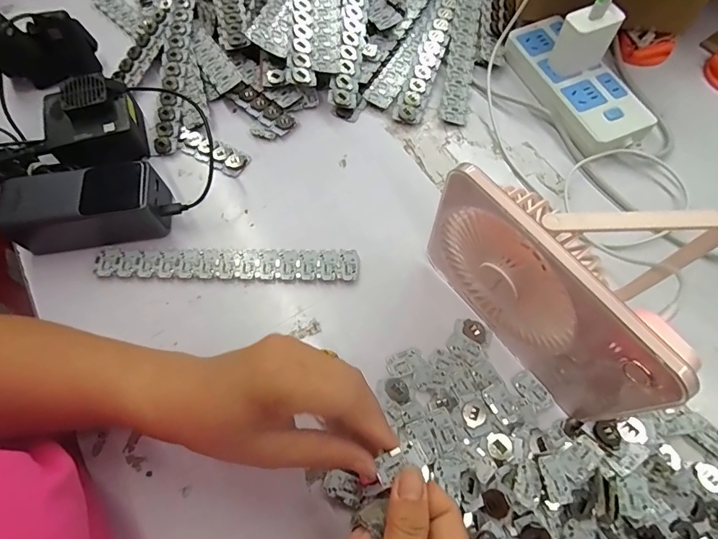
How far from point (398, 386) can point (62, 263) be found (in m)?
0.326

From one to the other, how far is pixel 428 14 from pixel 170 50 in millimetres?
293

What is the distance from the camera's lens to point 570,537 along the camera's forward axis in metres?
0.276

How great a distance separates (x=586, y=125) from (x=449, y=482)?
0.343 metres

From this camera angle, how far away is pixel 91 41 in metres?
0.471

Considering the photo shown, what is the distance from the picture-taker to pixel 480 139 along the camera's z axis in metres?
0.430

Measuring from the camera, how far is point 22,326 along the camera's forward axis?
11.36 inches

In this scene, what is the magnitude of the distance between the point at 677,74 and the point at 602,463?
42.8cm

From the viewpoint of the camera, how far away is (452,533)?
22.9 centimetres

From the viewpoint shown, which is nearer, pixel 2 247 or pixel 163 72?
pixel 163 72

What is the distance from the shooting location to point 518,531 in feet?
0.918

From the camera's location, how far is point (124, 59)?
0.464 metres

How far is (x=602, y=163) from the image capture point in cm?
41.2

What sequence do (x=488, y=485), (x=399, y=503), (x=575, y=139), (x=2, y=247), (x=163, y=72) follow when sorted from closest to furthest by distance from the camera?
(x=399, y=503), (x=488, y=485), (x=575, y=139), (x=163, y=72), (x=2, y=247)

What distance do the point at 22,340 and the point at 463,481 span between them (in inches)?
12.21

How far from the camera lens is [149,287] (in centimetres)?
37.3

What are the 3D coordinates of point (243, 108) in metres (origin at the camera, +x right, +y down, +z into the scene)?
(-0.122, -0.172, 0.446)

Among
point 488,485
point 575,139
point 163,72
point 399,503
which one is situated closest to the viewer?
point 399,503

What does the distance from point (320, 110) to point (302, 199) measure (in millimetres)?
110

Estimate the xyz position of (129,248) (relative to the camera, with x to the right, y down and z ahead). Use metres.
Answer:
(-0.212, -0.020, 0.388)

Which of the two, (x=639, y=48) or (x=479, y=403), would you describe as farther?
(x=639, y=48)

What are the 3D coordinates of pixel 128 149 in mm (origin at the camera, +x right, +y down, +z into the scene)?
(-223, -116, 407)

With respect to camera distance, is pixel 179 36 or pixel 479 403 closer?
pixel 479 403
